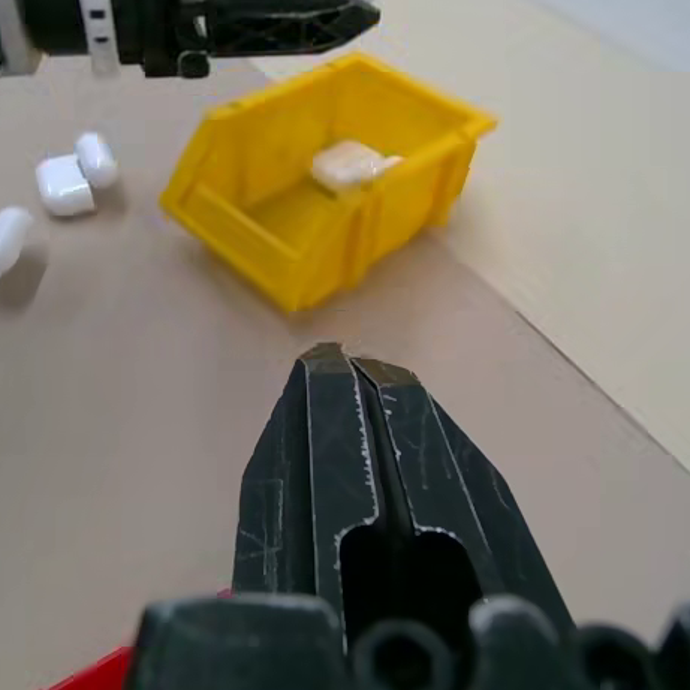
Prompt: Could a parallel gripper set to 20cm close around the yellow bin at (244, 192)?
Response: yes

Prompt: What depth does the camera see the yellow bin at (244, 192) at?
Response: around 0.380m

